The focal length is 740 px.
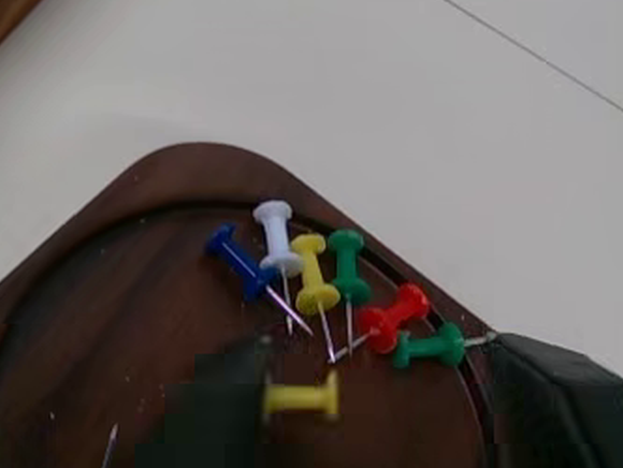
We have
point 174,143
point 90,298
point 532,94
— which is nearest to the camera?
point 90,298

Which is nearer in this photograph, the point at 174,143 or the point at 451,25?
the point at 174,143

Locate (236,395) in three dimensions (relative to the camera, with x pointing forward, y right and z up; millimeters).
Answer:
(76, -8, -17)

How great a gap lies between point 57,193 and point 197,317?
0.037 metres

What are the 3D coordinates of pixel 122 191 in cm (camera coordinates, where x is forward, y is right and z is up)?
(12.8, -3.3, 0.7)

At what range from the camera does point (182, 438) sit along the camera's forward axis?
0.069 m

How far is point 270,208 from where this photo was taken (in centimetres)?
13.6

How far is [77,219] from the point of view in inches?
4.81

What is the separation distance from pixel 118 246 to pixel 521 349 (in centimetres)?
6.8

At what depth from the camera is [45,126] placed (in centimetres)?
14.1

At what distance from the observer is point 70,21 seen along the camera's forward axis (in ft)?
0.513

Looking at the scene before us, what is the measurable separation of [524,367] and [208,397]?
0.037 metres

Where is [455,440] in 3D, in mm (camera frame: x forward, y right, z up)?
(130, 26, -38)

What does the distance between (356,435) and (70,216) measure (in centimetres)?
6.5

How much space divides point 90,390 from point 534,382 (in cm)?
6.5

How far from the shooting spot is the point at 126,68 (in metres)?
0.157

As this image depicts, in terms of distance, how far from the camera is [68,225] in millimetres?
121

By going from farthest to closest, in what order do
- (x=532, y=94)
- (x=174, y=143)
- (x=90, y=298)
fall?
(x=532, y=94)
(x=174, y=143)
(x=90, y=298)

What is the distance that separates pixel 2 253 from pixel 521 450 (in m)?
0.089

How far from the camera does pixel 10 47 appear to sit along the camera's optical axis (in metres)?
0.146

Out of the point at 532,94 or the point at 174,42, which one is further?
the point at 532,94

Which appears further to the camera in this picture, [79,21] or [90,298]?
[79,21]

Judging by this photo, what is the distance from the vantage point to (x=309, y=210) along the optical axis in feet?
0.468
